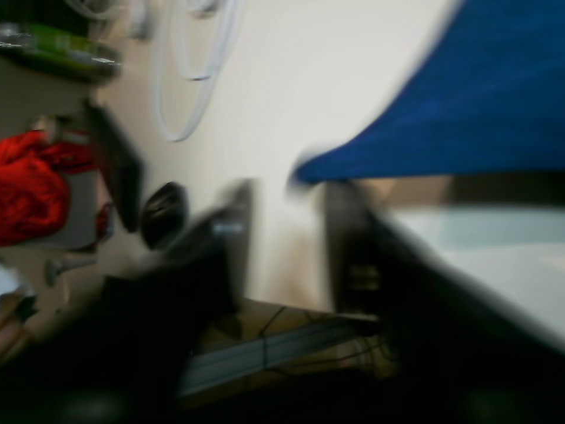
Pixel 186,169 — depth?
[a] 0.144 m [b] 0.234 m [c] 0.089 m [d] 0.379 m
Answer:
[d] 0.379 m
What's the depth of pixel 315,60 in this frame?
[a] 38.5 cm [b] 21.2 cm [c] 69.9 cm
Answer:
[b] 21.2 cm
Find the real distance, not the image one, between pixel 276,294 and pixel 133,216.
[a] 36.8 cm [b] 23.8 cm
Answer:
[a] 36.8 cm
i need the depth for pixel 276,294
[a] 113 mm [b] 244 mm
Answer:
[b] 244 mm
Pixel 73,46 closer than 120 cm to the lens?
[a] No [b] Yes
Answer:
[b] Yes
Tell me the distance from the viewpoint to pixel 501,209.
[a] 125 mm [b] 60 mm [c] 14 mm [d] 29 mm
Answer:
[a] 125 mm
